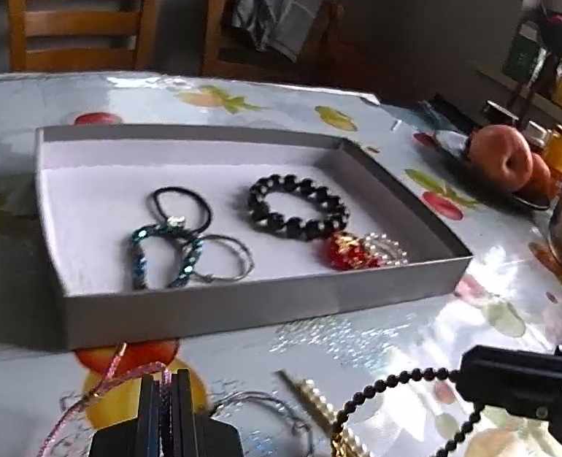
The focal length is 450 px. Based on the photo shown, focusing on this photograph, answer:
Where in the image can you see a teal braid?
(159, 252)

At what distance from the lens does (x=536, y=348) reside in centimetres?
32.0

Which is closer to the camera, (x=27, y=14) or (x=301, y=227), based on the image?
(x=301, y=227)

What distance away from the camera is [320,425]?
0.204 metres

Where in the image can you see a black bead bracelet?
[296, 204]

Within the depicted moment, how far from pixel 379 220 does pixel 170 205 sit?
185mm

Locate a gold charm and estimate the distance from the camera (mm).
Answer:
(348, 449), 194 mm

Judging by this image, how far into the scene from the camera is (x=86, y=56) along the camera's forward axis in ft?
3.549

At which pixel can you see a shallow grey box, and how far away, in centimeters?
(241, 298), 21.9 centimeters

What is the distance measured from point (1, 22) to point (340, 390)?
4.125ft

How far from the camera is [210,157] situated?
15.08 inches

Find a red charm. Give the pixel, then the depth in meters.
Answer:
(350, 249), 0.315 meters

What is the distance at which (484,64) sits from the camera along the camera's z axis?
1.105m

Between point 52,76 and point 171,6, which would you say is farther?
point 171,6

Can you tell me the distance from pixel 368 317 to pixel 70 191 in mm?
223

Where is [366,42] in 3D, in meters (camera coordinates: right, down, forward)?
(0.337, -0.663, 1.514)

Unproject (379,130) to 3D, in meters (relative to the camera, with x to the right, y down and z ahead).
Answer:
(0.149, -0.144, 0.643)

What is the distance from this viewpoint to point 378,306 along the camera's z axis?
29.6cm

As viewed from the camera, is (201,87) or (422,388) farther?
(201,87)

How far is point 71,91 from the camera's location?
0.464m

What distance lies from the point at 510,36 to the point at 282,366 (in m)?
1.171

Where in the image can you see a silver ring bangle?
(268, 415)

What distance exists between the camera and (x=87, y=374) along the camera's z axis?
18.4 cm
